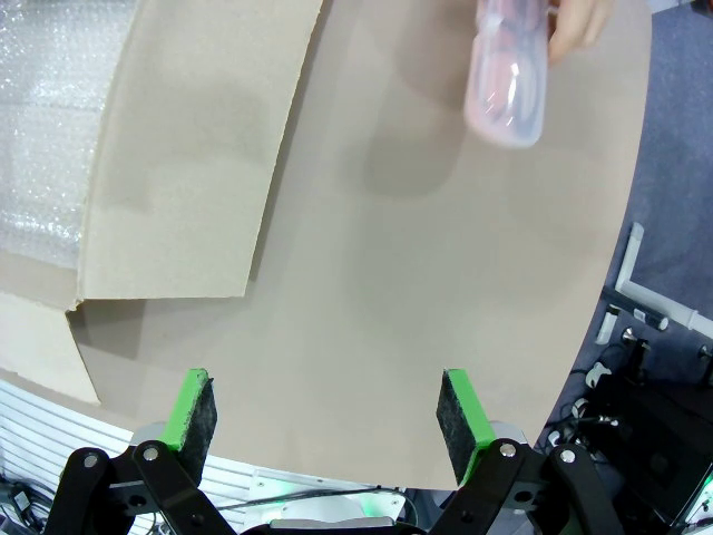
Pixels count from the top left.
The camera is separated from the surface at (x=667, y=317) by 37.6 inches.
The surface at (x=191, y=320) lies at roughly 12.9 inches from the camera.
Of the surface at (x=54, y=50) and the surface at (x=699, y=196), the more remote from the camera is the surface at (x=699, y=196).
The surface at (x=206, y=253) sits 10.7 inches from the camera.
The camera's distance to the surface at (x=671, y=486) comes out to 30.6 inches.
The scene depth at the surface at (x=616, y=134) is 12.7 inches.
